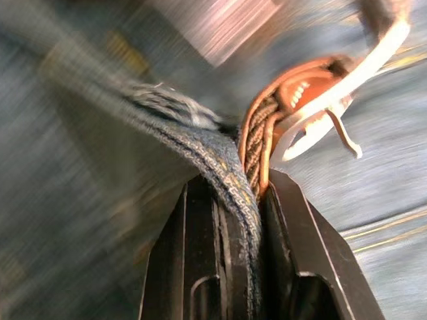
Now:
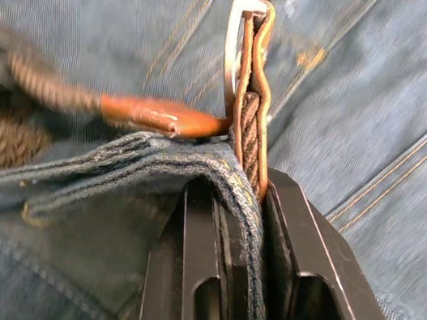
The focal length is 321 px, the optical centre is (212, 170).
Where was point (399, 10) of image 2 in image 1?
out of view
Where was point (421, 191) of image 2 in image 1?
out of view
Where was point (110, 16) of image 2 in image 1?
out of view
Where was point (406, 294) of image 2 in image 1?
out of view
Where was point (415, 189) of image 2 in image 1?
out of view
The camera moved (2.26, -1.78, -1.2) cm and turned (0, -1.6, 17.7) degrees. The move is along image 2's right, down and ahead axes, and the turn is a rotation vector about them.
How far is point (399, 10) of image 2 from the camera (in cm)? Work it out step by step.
Same point in image 1: out of view, so can't triangulate
Estimated depth ≈ 20.1 cm
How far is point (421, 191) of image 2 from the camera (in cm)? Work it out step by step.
Same point in image 1: out of view, so can't triangulate
Estimated depth ≈ 16.3 cm
